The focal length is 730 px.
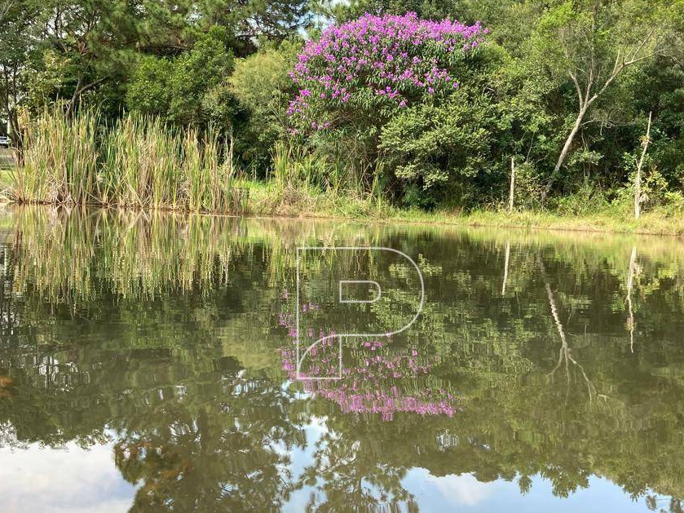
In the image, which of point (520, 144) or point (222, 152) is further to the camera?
point (222, 152)

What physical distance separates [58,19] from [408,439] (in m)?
28.0

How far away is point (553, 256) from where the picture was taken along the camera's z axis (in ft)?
29.1

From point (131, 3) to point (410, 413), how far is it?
26555 mm

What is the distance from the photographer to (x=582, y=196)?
53.7ft

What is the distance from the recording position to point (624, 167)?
16.7m

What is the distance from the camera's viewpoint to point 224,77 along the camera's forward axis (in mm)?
22844

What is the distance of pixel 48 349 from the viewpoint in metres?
3.16

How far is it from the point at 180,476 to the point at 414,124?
1380 centimetres

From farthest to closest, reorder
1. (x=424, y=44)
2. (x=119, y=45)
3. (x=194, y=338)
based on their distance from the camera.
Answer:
(x=119, y=45), (x=424, y=44), (x=194, y=338)

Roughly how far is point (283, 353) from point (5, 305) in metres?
1.84

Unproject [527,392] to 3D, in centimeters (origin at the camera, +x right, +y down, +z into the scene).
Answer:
(71, 53, 282)

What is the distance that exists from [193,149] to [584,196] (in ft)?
27.9

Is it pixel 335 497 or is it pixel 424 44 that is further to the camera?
pixel 424 44

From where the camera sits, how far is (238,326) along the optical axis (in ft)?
12.8

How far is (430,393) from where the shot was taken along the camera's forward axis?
2761mm

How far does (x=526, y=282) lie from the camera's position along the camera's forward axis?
620 centimetres

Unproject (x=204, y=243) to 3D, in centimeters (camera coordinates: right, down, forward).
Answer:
(-166, -15, 880)

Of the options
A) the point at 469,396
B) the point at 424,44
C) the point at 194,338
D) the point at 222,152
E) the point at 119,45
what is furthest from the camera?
the point at 119,45

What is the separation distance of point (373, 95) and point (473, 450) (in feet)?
45.9

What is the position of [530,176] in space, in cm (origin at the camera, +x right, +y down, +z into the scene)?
(416, -176, 1635)

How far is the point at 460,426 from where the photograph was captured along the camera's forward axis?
2403mm

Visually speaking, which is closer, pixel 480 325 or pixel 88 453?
pixel 88 453
